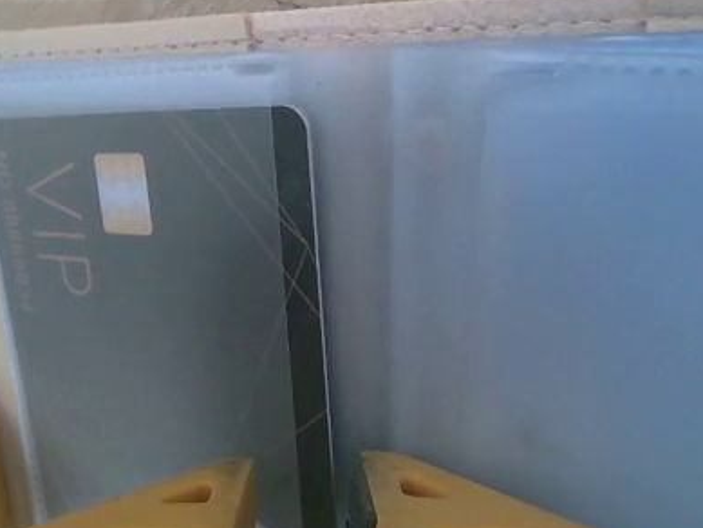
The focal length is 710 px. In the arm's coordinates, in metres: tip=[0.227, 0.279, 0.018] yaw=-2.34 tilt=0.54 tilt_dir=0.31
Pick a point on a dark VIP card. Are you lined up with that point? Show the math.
Dark VIP card: pixel (147, 326)
Spot straight below the gripper: (312, 482)
Error right in the image ≈ -0.024 m
Error up in the image ≈ 0.019 m
Image right, in the arm's axes = (cos(yaw), sin(yaw)) = (cos(-2.34), sin(-2.34)) = (-0.696, -0.718)
Image up, in the arm's axes = (-sin(yaw), cos(yaw)) = (0.718, -0.696)
Move = error right × image right + error up × image up = -0.024 × (-0.696, -0.718) + 0.019 × (0.718, -0.696) = (0.030, 0.004) m
Target = tip + move = (0.227, 0.279) + (0.030, 0.004) = (0.257, 0.283) m
Length of the move = √(0.030² + 0.004²) = 0.030 m
Lined up (within 0.02 m)? 0.030 ≥ 0.02, so no
